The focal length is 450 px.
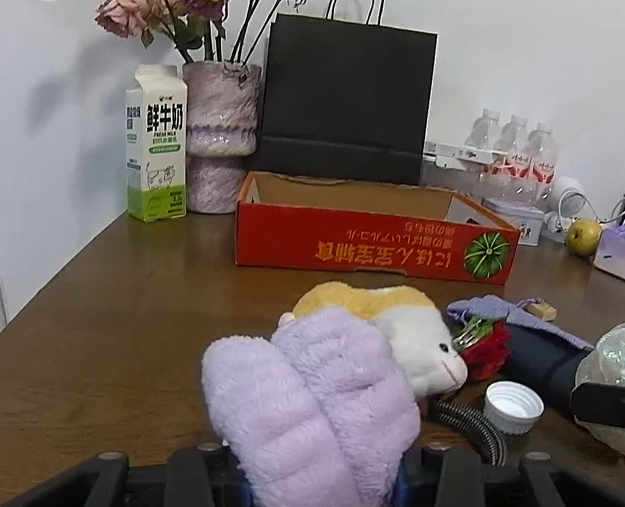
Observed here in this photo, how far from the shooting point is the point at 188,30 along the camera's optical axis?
60.4cm

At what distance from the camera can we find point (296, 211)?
0.47m

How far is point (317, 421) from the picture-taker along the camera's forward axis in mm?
106

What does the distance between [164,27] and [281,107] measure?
0.711 ft

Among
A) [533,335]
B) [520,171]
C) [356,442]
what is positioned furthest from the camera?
[520,171]

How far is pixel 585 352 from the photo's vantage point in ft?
0.99

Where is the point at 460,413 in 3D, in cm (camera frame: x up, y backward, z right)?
(-9.5, -25.0, 8.9)

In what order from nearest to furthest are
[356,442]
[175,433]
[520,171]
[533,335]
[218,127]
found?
[356,442] < [175,433] < [533,335] < [218,127] < [520,171]

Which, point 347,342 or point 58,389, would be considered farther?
point 58,389

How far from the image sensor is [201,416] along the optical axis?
0.25m

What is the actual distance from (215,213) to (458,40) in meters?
0.54

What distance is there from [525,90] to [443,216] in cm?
34.1

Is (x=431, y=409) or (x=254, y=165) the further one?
(x=254, y=165)

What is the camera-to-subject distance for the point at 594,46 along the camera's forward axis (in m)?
0.75

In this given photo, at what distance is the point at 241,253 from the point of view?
48.4cm

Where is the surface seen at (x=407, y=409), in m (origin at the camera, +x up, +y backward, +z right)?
(-0.042, -0.116, 0.026)

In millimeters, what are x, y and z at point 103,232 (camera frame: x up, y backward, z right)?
(36, -580, -288)

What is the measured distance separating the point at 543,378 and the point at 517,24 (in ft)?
2.43

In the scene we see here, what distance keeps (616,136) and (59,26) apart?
1.15m

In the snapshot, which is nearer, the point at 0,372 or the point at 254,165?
the point at 0,372

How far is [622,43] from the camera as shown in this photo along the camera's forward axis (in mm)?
746

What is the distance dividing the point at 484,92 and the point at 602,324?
1.692 ft

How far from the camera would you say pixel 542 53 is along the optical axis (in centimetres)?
75.6
